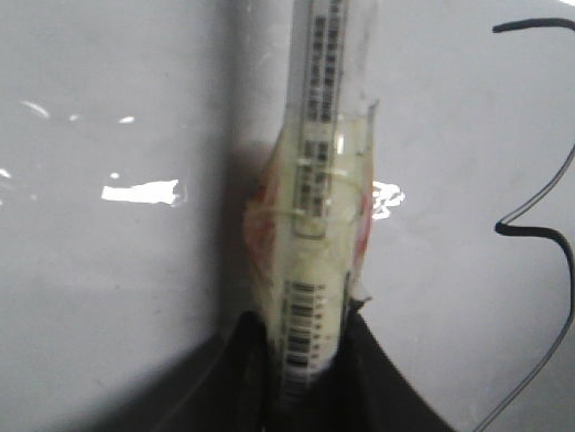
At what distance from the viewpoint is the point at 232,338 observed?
100mm

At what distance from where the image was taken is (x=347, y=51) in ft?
0.28

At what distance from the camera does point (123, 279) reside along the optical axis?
0.357 feet

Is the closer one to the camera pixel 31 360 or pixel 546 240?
pixel 31 360

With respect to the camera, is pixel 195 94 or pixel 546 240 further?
pixel 546 240

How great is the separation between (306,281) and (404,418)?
27mm

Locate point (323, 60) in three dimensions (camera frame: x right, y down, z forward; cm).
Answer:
(0.6, -2.5, 8.6)

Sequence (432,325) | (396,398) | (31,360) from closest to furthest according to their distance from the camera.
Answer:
(396,398) < (31,360) < (432,325)

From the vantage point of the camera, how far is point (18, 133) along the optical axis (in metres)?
0.10

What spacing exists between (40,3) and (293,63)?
4.4 centimetres

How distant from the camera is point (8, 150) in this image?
0.10 m

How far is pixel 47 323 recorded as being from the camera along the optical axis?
0.10 metres

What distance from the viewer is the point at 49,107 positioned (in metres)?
0.10

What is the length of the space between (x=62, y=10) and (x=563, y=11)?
5.21 inches

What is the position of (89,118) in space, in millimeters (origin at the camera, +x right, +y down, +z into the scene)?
(-36, -18, 100)

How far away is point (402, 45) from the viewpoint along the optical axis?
0.13m

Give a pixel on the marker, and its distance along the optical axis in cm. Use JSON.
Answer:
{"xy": [318, 209], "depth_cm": 9.1}

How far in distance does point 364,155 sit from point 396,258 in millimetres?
54
